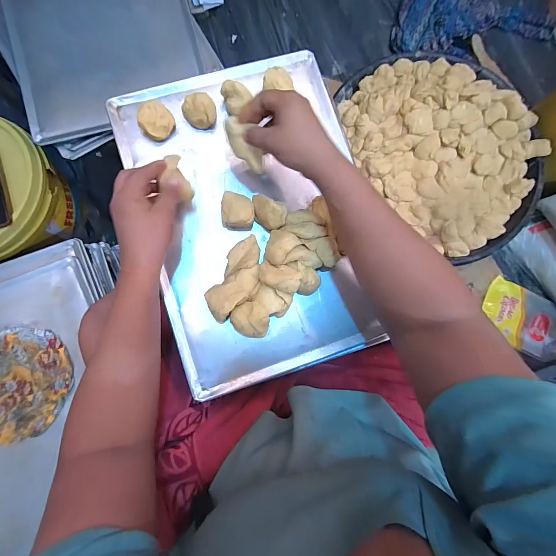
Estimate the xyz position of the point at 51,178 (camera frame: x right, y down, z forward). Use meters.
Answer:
(-0.457, -0.199, 0.560)

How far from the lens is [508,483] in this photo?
19.3 centimetres

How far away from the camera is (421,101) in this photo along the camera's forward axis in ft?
2.465

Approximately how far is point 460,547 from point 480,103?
0.901 meters

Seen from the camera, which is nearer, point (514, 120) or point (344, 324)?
point (344, 324)

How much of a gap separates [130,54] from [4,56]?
8.90 inches

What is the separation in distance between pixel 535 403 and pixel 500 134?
812mm

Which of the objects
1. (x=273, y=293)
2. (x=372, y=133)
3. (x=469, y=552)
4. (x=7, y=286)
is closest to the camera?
(x=469, y=552)

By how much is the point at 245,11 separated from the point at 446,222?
890mm

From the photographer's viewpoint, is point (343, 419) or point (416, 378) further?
point (343, 419)

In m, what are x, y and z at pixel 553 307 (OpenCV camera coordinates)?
(0.743, 0.080, 0.839)

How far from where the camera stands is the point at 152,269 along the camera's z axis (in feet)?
1.070

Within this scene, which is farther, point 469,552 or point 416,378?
point 416,378

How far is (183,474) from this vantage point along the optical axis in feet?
1.192

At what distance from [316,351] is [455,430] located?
0.636ft

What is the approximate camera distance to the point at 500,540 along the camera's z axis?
0.591 ft

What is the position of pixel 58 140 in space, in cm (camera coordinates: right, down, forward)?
(-39.2, -24.5, 49.6)

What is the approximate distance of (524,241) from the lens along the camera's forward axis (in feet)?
2.814

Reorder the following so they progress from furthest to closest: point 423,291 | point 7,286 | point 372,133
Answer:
point 372,133, point 7,286, point 423,291

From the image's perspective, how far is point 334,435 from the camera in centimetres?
37.3

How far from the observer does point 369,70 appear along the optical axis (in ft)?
2.549

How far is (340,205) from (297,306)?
0.156 m

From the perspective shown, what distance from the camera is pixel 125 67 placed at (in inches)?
20.52
